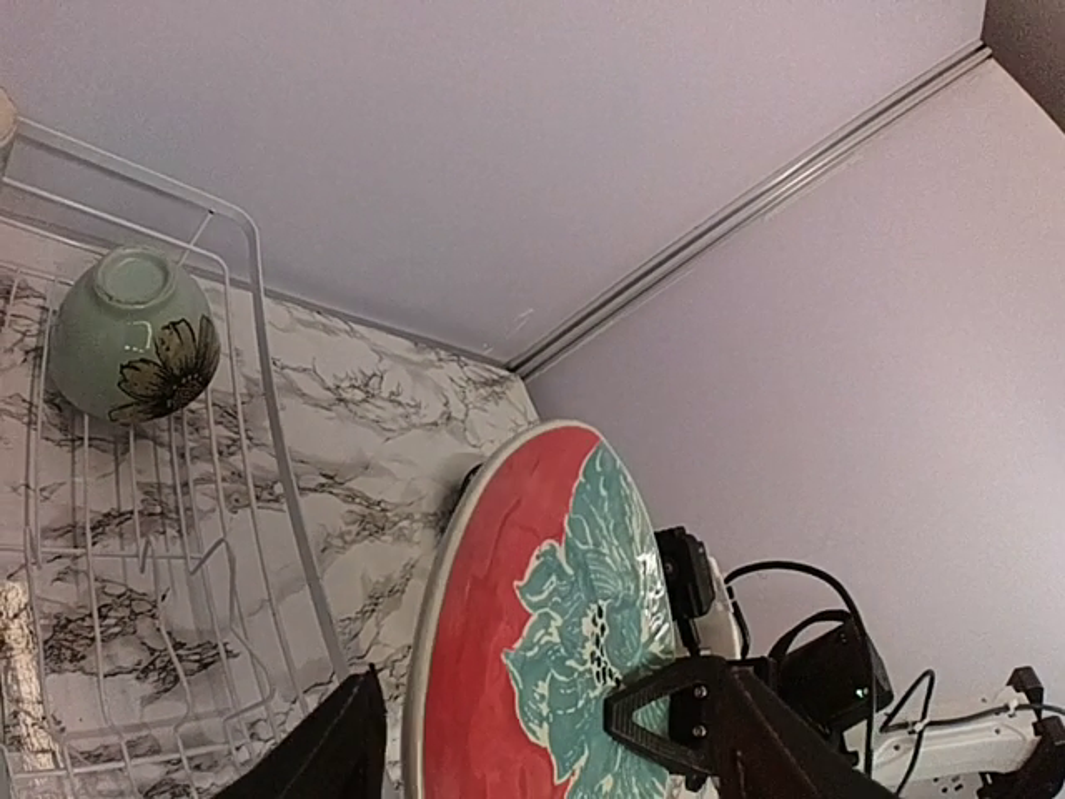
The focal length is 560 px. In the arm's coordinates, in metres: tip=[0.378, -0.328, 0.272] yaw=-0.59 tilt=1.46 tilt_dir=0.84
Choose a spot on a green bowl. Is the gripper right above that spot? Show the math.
Green bowl: pixel (128, 332)
Going straight down, the gripper lands at: (146, 793)
Error right in the picture ~ -0.139 m
Error up in the picture ~ 0.181 m
Picture right, in the arm's axes = (cos(yaw), sin(yaw)) = (cos(-0.59), sin(-0.59)) = (0.831, -0.556)
Picture up, in the arm's axes = (-sin(yaw), cos(yaw)) = (0.556, 0.831)
Move = error right * picture right + error up * picture up = -0.139 * (0.831, -0.556) + 0.181 * (0.556, 0.831) = (-0.015, 0.228) m
Target = tip + move = (0.378, -0.328) + (-0.015, 0.228) = (0.363, -0.100) m
Distance to move = sqrt((-0.015)**2 + 0.228**2) = 0.228 m
Lined up (within 0.02 m)? 0.228 >= 0.02, so no
